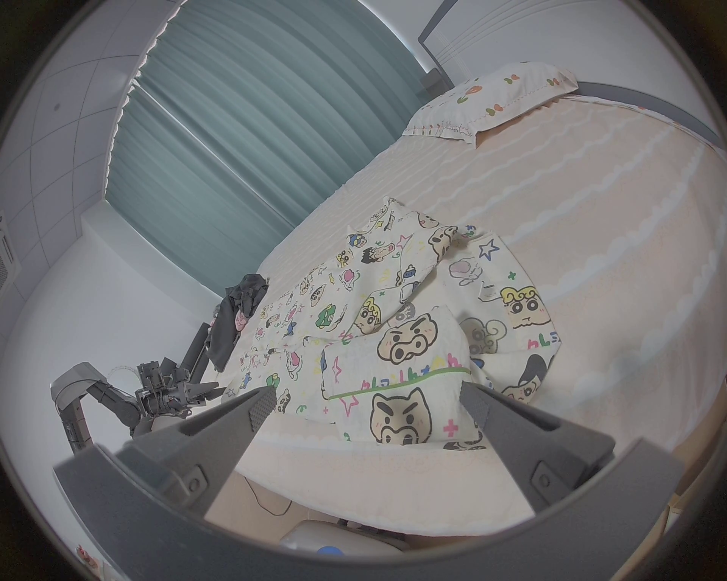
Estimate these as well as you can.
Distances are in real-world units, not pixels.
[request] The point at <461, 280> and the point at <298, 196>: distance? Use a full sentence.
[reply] The distance of the point at <461, 280> from the point at <298, 196> is about 170.3 centimeters.
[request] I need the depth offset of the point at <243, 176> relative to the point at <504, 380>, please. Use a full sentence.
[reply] Relative to the camera, the point at <243, 176> is deeper than the point at <504, 380> by 126.8 centimeters.
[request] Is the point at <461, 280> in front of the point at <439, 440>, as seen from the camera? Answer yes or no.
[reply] no
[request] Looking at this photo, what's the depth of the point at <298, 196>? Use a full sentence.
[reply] From the viewpoint of this photo, the point at <298, 196> is 153.7 centimeters away.
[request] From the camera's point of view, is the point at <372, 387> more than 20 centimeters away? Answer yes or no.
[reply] no
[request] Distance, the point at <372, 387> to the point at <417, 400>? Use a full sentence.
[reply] The distance from the point at <372, 387> to the point at <417, 400> is 4.0 centimeters.
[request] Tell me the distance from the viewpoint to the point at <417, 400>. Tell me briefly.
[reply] The point at <417, 400> is at a depth of 10.6 centimeters.
